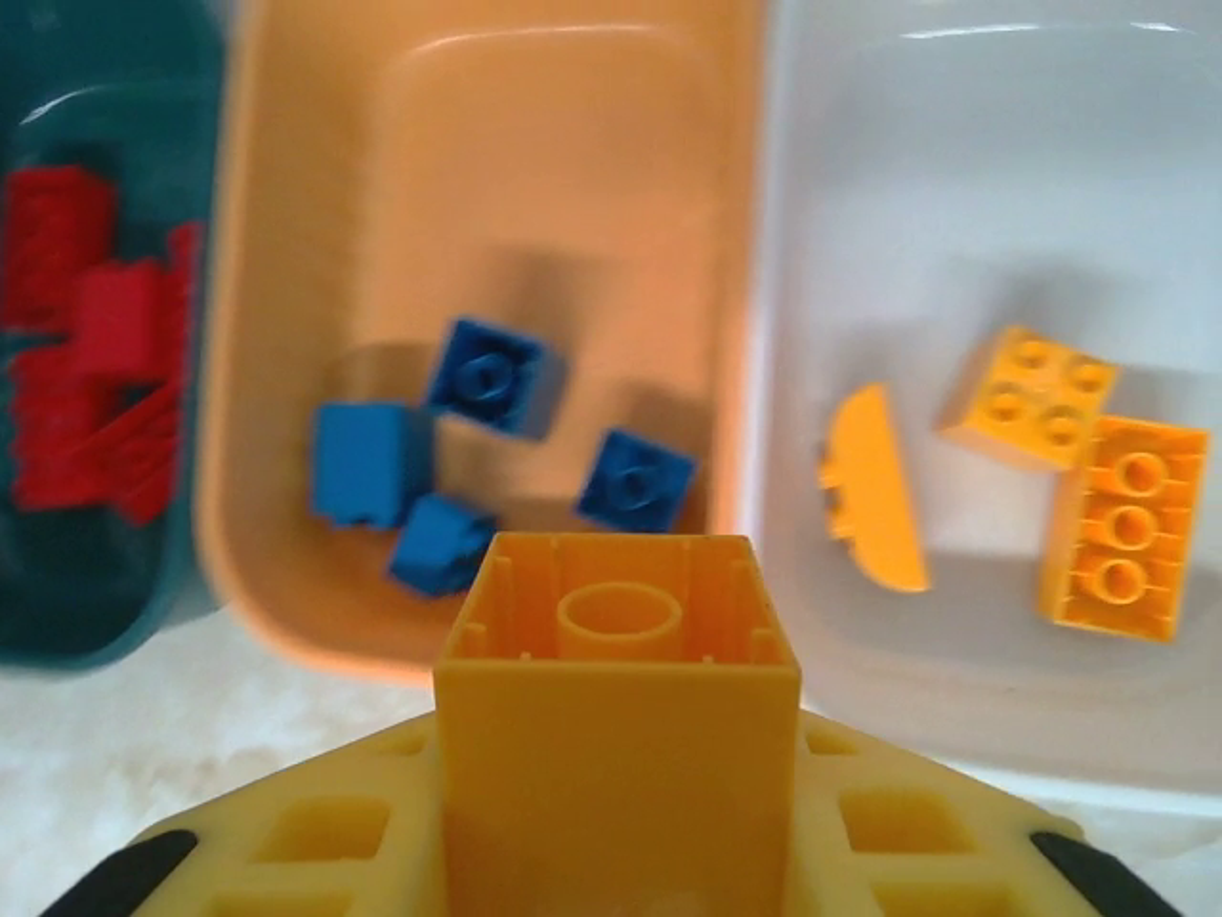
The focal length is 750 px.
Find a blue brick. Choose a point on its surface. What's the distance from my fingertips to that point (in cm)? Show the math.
Where the fingertips would meet: pixel (616, 750), depth ≈ 9.3 cm
Blue brick: pixel (371, 447), depth ≈ 25.5 cm
Forward = object depth − fingertip depth = 25.5 − 9.3 = 16.2 cm
Right of the fingertips ≈ -8.2 cm
Down from the fingertips ≈ -4.2 cm
Distance = √(forward² + right² + down²) = √(16.2² + (-8.2)² + (-4.2)²) = 18.6 cm
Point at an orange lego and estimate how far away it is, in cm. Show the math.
Pixel: (1127, 507)
Edge pixels: (1104, 630), (1140, 421)
Apparent size = √((1140 − 1104)² + (630 − 421)²) = 212 px
True size ≈ 6.3 cm
Distance = focal length × true size / apparent size = 750 × 6.3 / 212 = 22.3 cm
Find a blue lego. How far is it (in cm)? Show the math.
Pixel: (638, 486)
Edge pixels: (593, 469), (680, 505)
Apparent size = √((680 − 593)² + (505 − 469)²) = 94 px
True size ≈ 3.1 cm
Distance = focal length × true size / apparent size = 750 × 3.1 / 94 = 24.7 cm
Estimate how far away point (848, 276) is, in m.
0.257
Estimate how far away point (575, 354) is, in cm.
27.5
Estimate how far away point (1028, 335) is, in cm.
21.1
